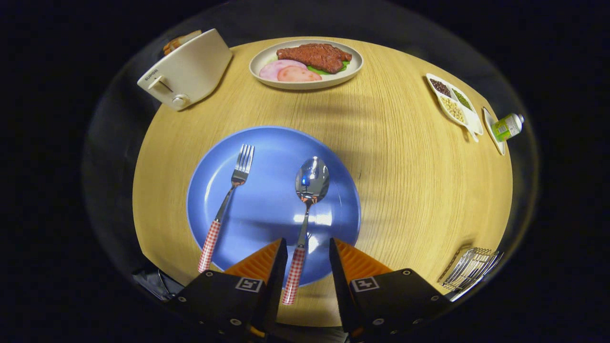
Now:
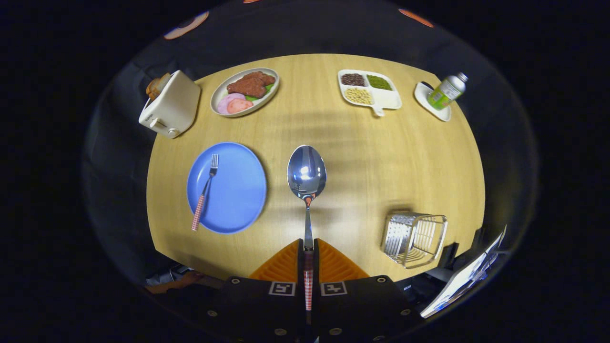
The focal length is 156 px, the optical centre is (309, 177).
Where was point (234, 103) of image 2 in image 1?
[289, 71]
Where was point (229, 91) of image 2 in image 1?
[281, 57]
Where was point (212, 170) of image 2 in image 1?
[238, 173]
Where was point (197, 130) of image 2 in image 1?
[218, 102]
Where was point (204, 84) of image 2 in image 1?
[237, 51]
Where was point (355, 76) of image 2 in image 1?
[441, 85]
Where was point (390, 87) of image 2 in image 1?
[470, 108]
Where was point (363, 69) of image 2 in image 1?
[444, 79]
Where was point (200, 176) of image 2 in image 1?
[213, 179]
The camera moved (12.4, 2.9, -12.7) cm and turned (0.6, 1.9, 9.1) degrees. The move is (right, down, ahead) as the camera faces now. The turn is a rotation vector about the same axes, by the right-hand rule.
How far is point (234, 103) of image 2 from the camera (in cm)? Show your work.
Match in image 1: (289, 71)
Lens distortion: too large to triangulate
Depth by eye ≈ 32.6 cm
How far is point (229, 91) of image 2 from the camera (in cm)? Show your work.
Match in image 1: (281, 57)
Lens distortion: too large to triangulate
Depth by eye ≈ 33.0 cm
